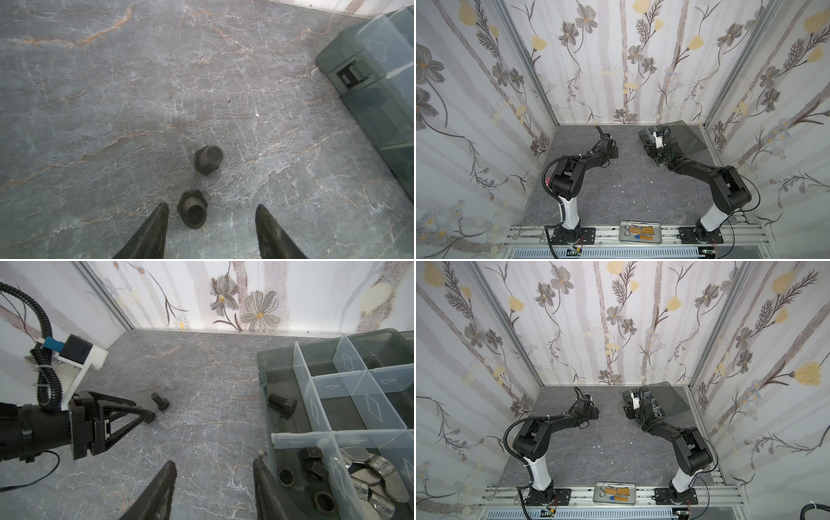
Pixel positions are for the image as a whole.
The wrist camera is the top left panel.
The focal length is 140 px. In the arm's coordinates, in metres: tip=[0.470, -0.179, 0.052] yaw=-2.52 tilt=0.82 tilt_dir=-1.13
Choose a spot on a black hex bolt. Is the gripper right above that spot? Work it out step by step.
Black hex bolt: at (193, 209)
Where the gripper would land: (209, 210)
Offset right in the picture: about -0.012 m
Offset up in the picture: about 0.001 m
Picture right, in the arm's axes = (cos(yaw), sin(yaw)) = (cos(-2.52), sin(-2.52)) = (-0.813, -0.582)
Picture up, in the arm's axes = (-sin(yaw), cos(yaw)) = (0.582, -0.813)
Move = offset right * picture right + offset up * picture up = -0.012 * (-0.813, -0.582) + 0.001 * (0.582, -0.813) = (0.010, 0.006) m
New position = tip + move = (0.470, -0.179) + (0.010, 0.006) = (0.480, -0.173) m
Length of the move = sqrt(0.010^2 + 0.006^2) = 0.012 m
Lined up (within 0.02 m)? 0.012 < 0.02, so yes
